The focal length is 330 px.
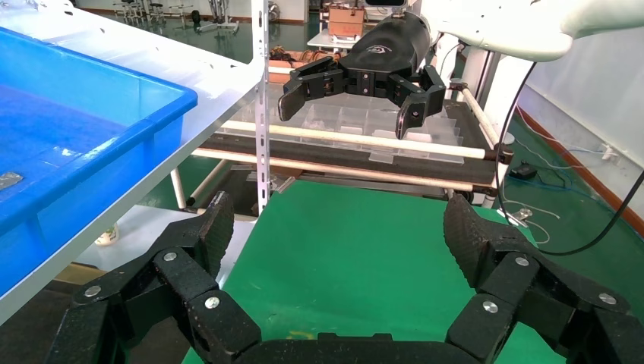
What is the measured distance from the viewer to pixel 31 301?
59.6cm

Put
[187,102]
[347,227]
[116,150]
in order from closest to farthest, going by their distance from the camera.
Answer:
[116,150], [187,102], [347,227]

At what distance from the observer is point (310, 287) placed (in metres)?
0.58

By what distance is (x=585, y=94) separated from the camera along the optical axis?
2674 millimetres

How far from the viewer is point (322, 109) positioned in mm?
1245

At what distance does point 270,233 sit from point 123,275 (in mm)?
601

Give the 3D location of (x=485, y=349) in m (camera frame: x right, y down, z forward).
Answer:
(0.036, 0.036, 0.072)

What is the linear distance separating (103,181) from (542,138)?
3.69 metres

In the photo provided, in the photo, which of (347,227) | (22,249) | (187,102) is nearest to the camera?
(22,249)

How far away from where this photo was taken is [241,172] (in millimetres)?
1662

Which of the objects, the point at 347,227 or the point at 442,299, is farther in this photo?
the point at 347,227

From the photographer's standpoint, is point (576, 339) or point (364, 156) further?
point (364, 156)

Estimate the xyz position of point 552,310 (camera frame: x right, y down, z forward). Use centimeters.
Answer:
(6.9, 3.7, 9.8)

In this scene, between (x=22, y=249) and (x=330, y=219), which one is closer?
(x=22, y=249)

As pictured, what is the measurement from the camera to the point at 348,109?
1.26 meters

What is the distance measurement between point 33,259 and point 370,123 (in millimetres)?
1027

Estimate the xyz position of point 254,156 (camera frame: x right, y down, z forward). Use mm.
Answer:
(-222, -95, 1067)

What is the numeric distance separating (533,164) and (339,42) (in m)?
1.89

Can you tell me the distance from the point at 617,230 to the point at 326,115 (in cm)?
219.9

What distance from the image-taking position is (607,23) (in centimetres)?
46.3

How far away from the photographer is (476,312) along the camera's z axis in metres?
0.08

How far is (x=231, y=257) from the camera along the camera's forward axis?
2.537ft

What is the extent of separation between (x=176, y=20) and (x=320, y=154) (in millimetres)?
5223
